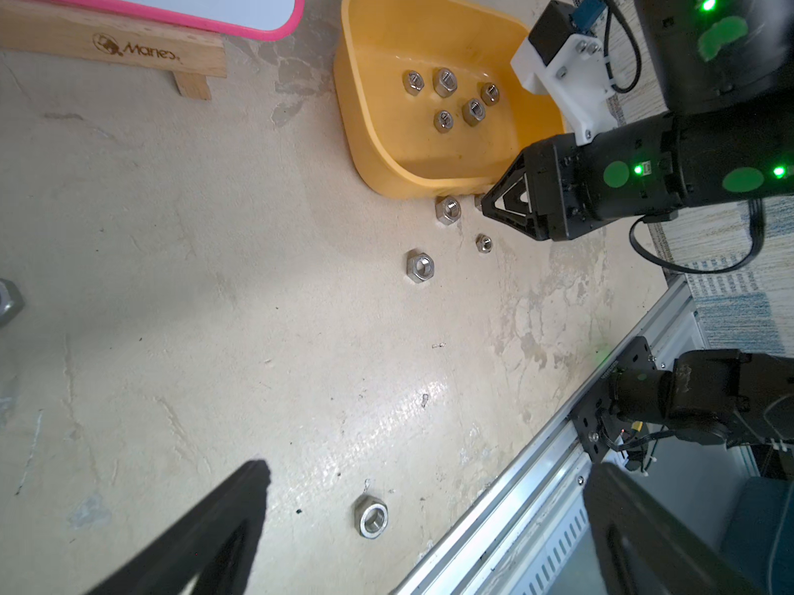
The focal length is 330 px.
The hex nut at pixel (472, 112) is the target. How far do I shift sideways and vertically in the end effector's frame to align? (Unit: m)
Right 0.044 metres and up 0.084 metres
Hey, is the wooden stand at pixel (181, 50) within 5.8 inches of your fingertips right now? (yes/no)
No
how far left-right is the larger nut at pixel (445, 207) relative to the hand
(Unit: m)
Right 0.014 metres
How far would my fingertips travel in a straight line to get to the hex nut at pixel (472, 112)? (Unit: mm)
About 362 millimetres
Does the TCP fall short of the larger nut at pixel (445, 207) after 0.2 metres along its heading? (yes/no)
Yes
